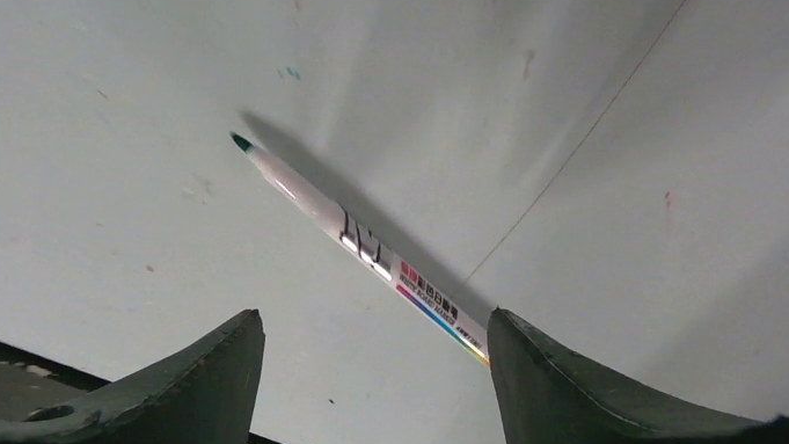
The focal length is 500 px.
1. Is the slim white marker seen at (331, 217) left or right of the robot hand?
left
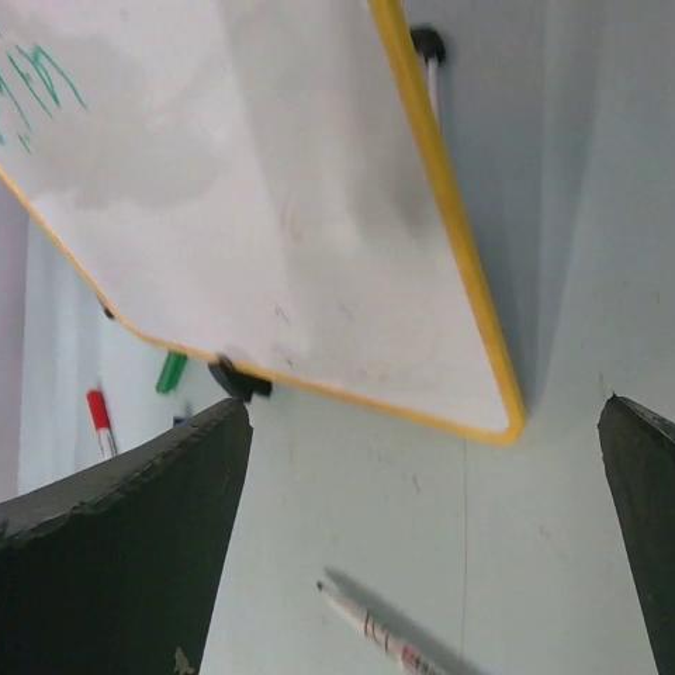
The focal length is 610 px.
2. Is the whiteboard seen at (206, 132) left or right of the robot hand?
left
